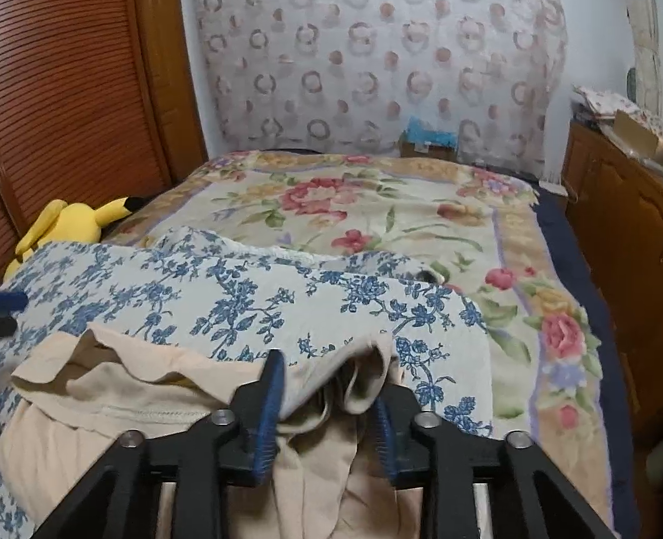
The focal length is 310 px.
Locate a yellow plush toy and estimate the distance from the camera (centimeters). column 74, row 226, 63.6 cm
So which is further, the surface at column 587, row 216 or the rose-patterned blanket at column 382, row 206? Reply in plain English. It's the surface at column 587, row 216.
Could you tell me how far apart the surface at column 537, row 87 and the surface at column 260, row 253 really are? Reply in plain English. The distance is about 170.7 cm.
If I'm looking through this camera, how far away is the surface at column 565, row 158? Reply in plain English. Roughly 141.5 cm.
